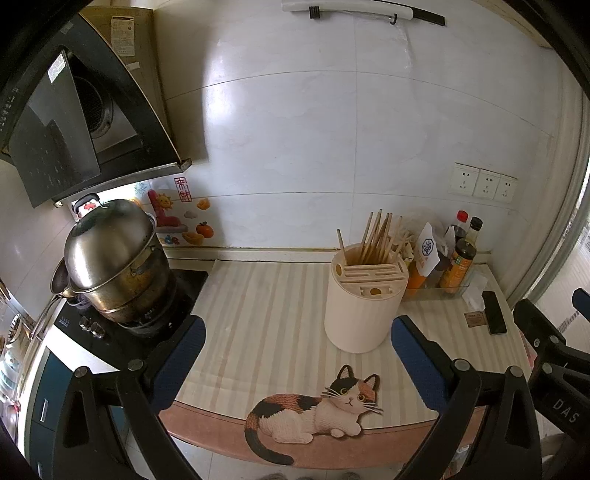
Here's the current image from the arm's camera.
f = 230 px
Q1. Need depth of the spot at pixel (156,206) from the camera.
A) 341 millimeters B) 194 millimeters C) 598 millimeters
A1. C

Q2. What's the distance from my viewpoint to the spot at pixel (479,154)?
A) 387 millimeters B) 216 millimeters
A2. A

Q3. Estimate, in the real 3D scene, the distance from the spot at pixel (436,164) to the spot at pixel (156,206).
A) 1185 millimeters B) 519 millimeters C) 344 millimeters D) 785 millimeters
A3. D

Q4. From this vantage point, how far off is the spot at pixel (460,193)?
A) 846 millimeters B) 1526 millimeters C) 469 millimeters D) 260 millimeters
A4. C

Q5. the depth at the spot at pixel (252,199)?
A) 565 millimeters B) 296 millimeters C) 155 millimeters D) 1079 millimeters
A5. A

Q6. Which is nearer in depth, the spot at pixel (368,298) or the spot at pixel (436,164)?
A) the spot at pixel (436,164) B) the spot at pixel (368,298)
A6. B

